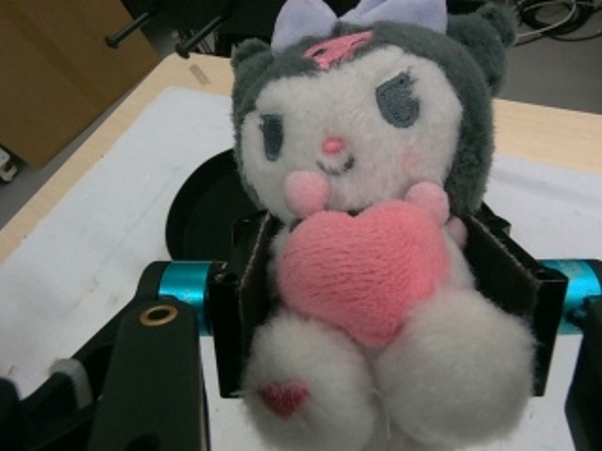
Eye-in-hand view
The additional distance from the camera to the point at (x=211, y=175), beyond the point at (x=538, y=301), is 35 cm.
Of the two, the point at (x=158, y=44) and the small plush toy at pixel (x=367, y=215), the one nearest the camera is the small plush toy at pixel (x=367, y=215).
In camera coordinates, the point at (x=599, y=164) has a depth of 33 cm.
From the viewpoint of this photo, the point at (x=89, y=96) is 178 cm away.
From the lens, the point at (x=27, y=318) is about 42 cm away.
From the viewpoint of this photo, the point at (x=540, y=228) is 30 cm away.
